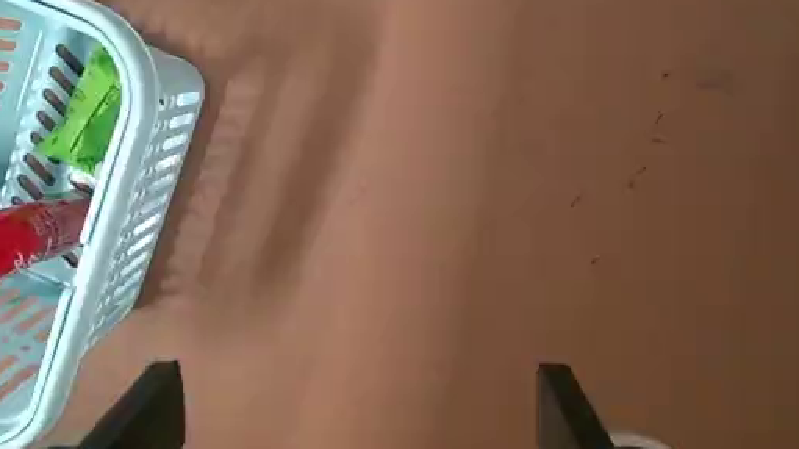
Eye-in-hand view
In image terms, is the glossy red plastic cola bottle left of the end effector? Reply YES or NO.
YES
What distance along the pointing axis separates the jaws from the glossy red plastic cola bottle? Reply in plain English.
In the gripper's forward direction, the gap from the tips to the glossy red plastic cola bottle measures 28.6 cm.
